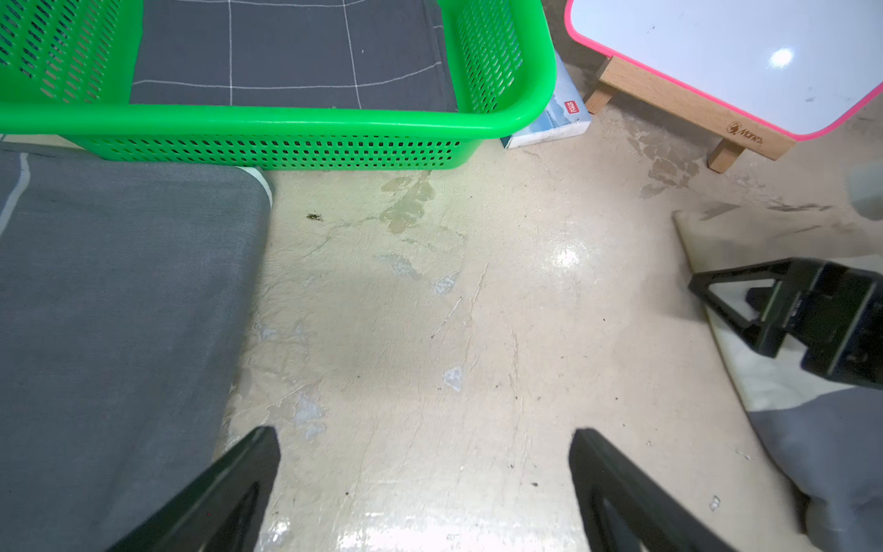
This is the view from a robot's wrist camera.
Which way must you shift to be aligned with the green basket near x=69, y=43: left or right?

left

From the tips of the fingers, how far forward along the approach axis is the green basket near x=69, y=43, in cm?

21.2

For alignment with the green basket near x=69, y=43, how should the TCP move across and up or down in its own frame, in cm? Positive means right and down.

-26.7, -12.5

